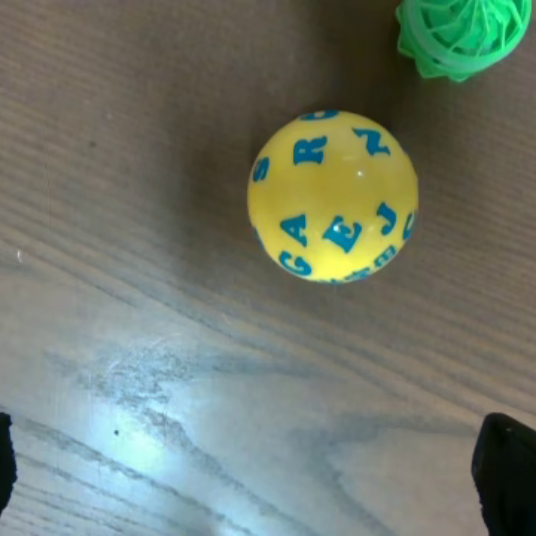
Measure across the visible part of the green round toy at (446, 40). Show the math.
Real span ≈ 4.8 cm
Edge pixels: (399, 40), (520, 40)
Apparent span = 520 - 399 = 121 px
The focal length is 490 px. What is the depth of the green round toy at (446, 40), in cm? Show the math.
Distance from the camera = focal length · real span / apparent span = 490 · 4.8 / 121 = 19.4 cm
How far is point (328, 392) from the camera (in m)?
0.230
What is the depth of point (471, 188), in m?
0.225
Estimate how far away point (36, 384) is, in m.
0.229
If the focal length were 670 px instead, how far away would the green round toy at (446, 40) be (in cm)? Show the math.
Distance from the camera = focal length · real span / apparent span = 670 · 4.8 / 121 = 26.6 cm
